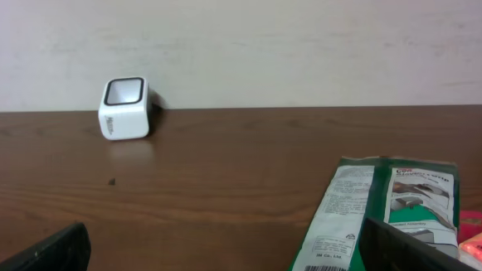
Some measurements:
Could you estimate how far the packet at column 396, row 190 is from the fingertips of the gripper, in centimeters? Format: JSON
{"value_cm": 27.7}

